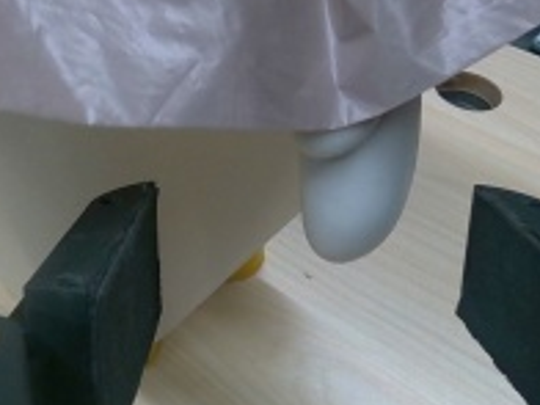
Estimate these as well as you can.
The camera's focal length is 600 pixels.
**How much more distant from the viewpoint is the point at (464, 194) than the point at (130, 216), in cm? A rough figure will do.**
28 cm

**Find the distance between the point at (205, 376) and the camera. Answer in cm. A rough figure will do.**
28 cm

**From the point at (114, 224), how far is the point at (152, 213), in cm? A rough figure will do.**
1 cm

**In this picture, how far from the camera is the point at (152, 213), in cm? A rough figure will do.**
10 cm

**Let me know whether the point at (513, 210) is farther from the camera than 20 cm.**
nope

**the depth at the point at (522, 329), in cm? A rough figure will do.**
8 cm

